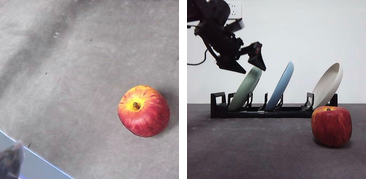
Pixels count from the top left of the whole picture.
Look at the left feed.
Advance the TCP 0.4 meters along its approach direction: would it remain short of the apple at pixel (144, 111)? no
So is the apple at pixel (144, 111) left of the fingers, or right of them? right
